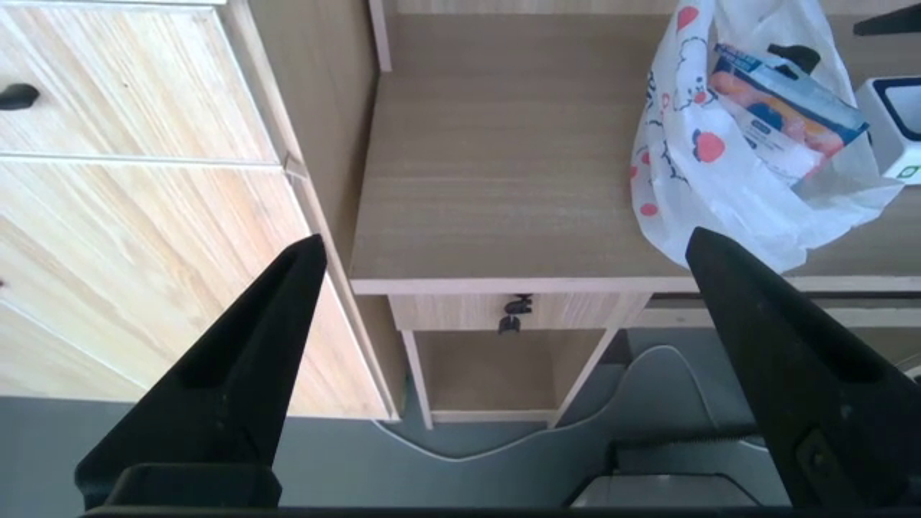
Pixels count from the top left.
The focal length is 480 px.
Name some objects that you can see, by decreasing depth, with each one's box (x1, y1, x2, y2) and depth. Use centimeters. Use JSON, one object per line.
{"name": "wooden drawer cabinet", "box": [390, 292, 623, 331], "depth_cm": 55.6}
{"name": "white plastic bag", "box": [630, 0, 902, 272], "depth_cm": 43.7}
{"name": "wooden drawer cabinet", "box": [0, 3, 279, 164], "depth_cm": 33.6}

